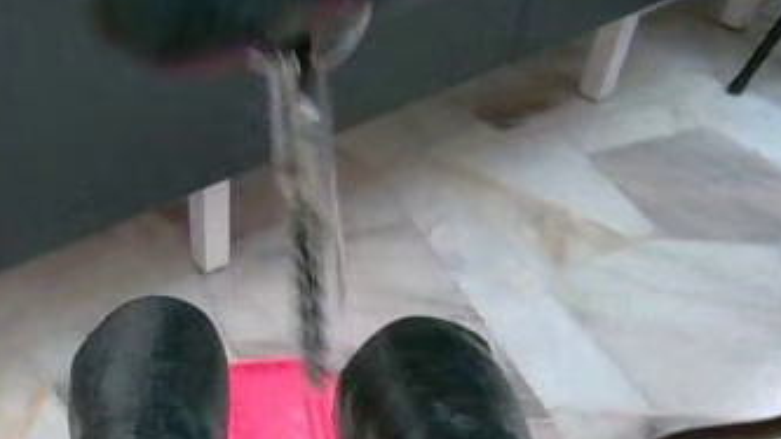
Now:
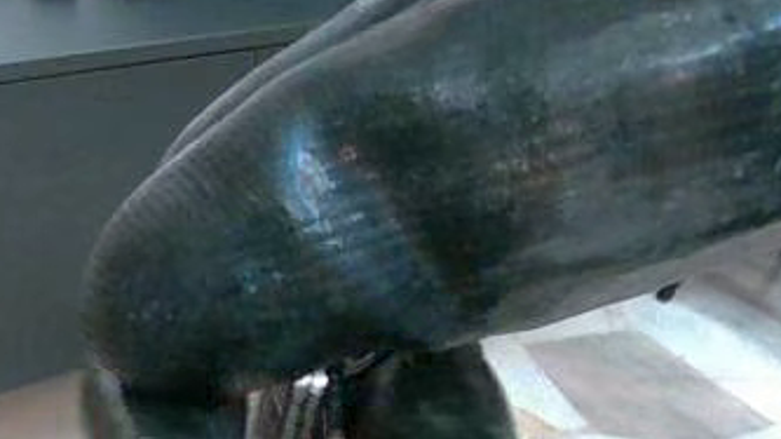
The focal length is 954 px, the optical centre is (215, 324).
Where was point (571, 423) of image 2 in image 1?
[640, 230]
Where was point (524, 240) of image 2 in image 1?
moved
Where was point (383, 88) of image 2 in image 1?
moved
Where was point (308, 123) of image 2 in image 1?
moved
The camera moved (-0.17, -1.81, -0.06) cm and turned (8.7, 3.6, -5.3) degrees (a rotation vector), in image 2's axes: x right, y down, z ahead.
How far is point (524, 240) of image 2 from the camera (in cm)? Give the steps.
Same point in image 1: it moved, so can't triangulate
Estimated depth ~ 6.6 cm
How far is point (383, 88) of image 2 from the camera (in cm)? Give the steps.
Same point in image 1: it moved, so can't triangulate
Estimated depth ~ 6.5 cm
